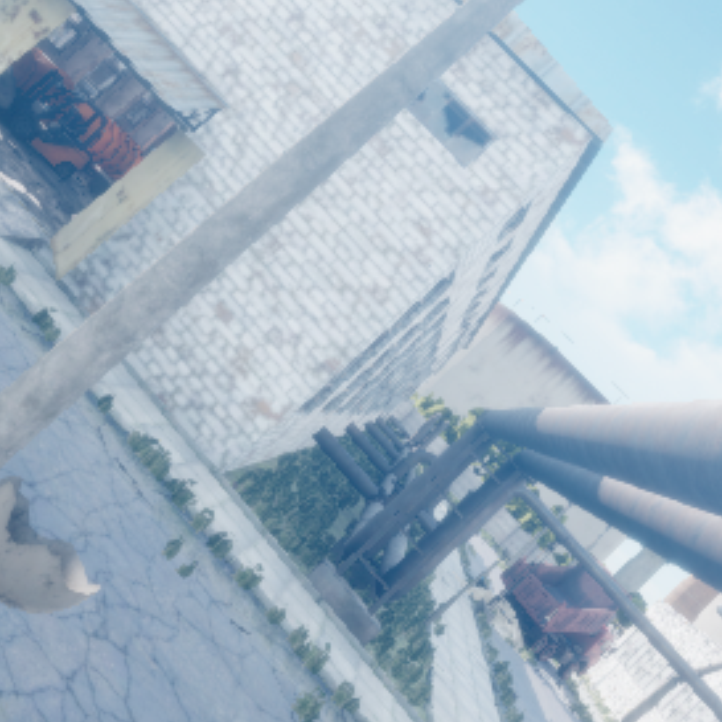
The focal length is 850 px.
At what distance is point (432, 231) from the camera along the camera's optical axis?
1850 centimetres

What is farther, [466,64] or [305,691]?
[466,64]

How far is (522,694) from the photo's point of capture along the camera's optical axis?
32.7m

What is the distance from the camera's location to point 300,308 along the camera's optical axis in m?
18.6

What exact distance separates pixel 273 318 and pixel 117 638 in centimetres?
973

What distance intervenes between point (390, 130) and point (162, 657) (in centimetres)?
1232

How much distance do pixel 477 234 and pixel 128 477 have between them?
29.7 ft

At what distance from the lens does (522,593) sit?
143ft

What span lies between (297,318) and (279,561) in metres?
4.99

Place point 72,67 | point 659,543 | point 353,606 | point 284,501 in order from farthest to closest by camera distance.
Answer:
point 72,67
point 284,501
point 353,606
point 659,543

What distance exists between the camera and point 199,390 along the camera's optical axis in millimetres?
18701

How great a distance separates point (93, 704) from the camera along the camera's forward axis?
336 inches

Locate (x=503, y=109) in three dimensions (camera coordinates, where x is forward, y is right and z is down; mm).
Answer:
(18517, 3254, -5790)

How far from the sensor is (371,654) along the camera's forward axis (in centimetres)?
1852

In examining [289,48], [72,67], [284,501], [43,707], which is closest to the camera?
[43,707]

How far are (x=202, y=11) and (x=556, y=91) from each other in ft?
27.9

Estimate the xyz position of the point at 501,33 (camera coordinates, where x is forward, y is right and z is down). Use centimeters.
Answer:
(1831, 320, -753)

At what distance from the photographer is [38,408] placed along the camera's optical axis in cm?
651

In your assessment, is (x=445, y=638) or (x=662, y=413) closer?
(x=662, y=413)

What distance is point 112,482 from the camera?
42.6ft

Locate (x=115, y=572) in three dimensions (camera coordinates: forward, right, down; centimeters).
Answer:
(1091, -299, 248)

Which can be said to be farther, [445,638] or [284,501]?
[445,638]

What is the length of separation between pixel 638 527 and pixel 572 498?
145 inches
